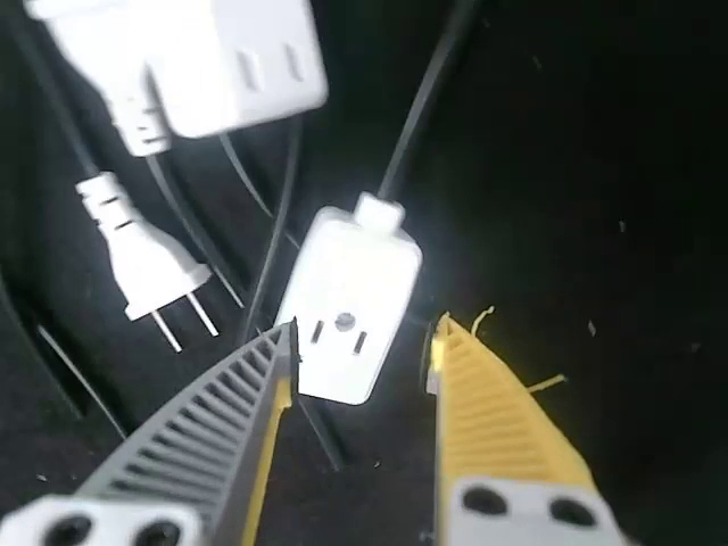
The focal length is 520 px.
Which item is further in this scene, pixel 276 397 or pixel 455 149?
pixel 455 149

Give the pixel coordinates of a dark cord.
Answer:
(427, 96)

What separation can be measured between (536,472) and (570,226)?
0.294 feet

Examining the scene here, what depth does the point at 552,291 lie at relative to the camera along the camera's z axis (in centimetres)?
16.2

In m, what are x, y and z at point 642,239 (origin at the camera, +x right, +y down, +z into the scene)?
(0.087, -0.008, 0.155)

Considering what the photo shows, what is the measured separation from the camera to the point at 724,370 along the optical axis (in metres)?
0.18

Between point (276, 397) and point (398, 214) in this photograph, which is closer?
point (276, 397)

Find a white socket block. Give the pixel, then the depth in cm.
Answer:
(347, 279), 13.0 cm

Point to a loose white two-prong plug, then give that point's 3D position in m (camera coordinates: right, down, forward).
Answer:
[142,256], at (-0.056, -0.002, 0.139)

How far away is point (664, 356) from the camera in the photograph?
0.17 meters

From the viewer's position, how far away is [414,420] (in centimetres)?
18.4

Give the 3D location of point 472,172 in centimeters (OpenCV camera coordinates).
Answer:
(3.4, -2.6, 14.4)

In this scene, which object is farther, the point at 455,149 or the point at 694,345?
the point at 694,345

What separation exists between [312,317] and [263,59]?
6.2 centimetres

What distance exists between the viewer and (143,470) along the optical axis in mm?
82

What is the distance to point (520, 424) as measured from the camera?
0.09 metres

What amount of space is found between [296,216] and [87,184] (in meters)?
0.06

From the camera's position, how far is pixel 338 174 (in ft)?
0.47

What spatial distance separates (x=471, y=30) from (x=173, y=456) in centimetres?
11.5

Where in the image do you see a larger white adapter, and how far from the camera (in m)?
[199,58], 0.097 m

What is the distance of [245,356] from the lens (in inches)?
4.41
